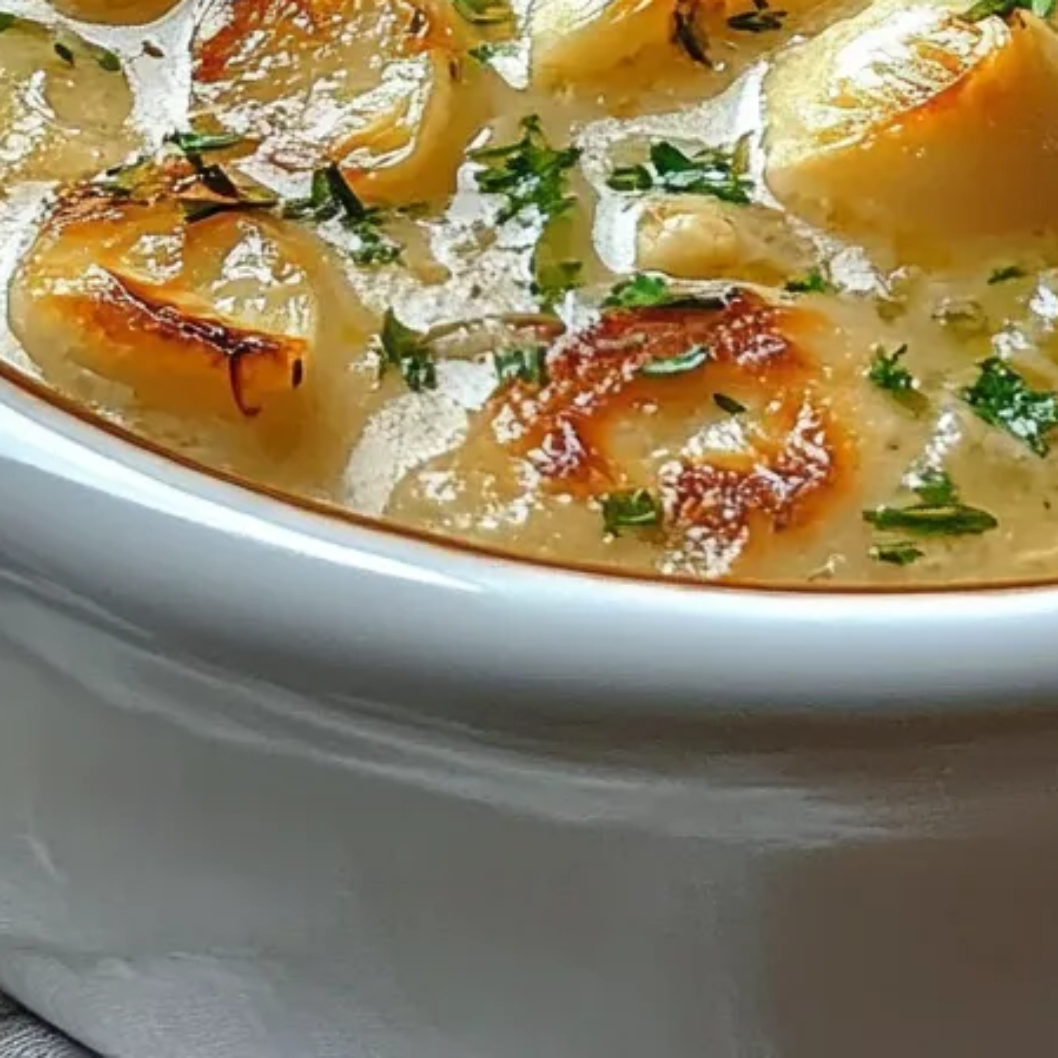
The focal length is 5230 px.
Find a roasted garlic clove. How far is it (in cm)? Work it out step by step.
Position in the image: (658, 437)
Edge pixels: (401, 484), (837, 408)
Apparent size = sqrt((837 - 401)^2 + (484 - 408)^2) = 443 px
Physical size: about 2.5 cm
Depth = focal length * physical size / apparent size = 5230 * 2.5 / 443 = 29.5 cm
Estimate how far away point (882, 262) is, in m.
0.314
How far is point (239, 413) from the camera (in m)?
0.301
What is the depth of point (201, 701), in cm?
27.0
